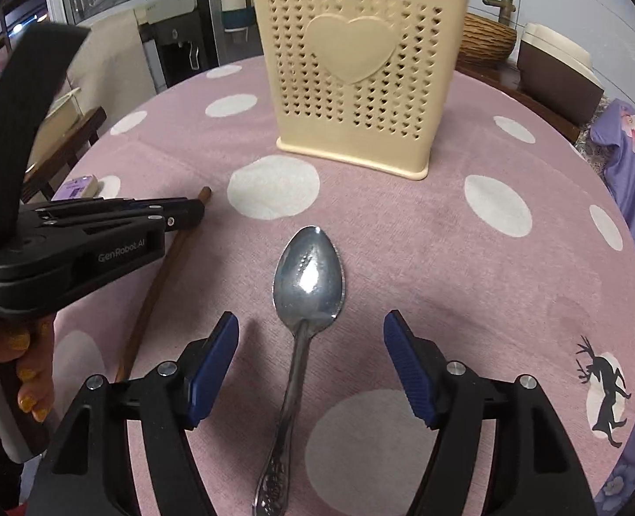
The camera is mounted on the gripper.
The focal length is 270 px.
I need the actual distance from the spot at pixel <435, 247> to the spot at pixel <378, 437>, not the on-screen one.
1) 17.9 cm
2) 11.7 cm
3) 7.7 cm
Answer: 2
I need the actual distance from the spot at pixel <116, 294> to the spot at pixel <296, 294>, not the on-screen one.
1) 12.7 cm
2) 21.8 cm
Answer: 1
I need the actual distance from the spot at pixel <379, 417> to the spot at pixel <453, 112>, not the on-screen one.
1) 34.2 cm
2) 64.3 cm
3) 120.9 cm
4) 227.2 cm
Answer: 1
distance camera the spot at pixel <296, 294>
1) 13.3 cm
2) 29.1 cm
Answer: 1
